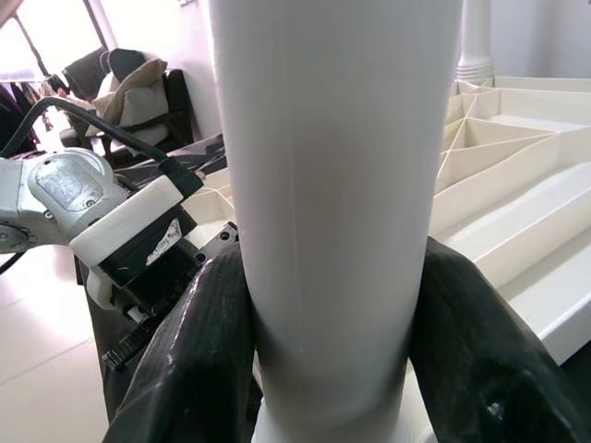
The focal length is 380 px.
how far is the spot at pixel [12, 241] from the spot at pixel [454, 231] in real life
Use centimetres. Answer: approx. 30.9 cm
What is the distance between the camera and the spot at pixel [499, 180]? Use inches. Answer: approx. 12.9 in
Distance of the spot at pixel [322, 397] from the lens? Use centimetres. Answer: approx. 7.1 cm
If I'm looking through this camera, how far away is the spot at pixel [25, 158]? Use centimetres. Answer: approx. 23.1 cm
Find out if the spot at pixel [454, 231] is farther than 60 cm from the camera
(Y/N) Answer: N
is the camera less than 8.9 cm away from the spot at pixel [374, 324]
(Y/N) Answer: Y
